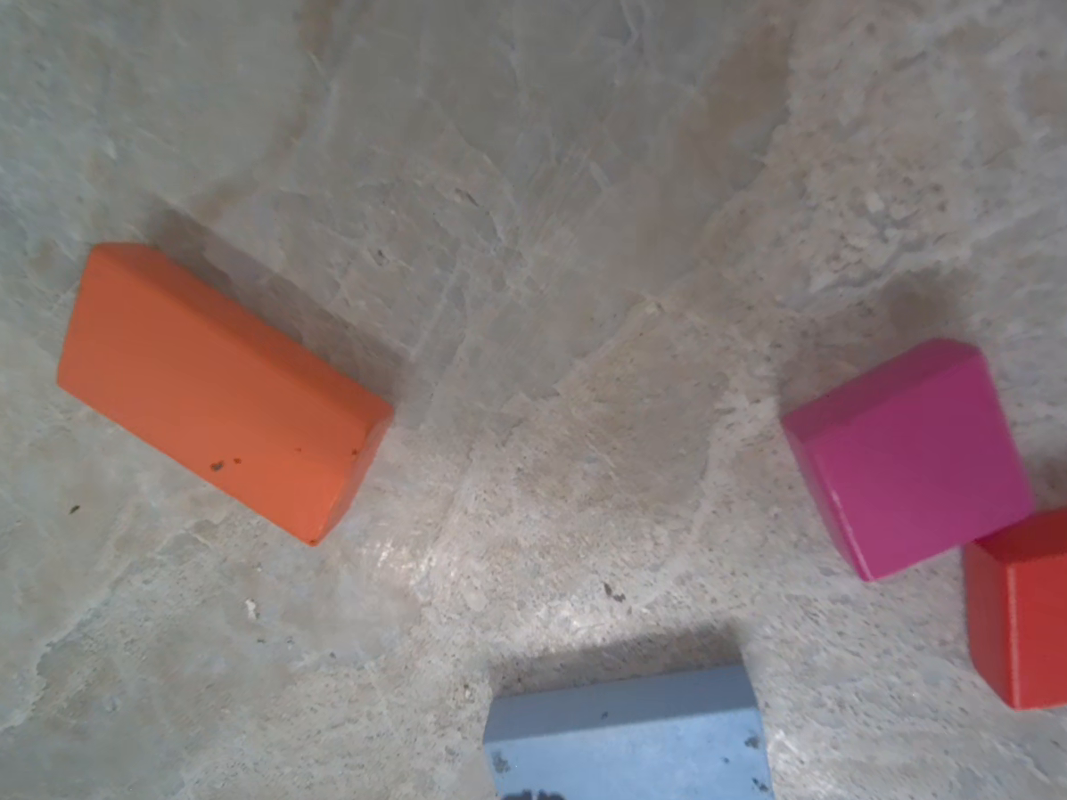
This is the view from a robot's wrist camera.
**Question:** Which is closest to the camera between the blue block located at (649, 749) and the brick located at (904, 444)?
**Answer:** brick

**Question:** To pick up the orange block located at (173, 360), how wide is it across, in millimeters?
**Answer:** 31

**Question:** I'd like the distance from the camera to the orange block located at (173, 360). Give it in millimeters.
**Answer:** 114

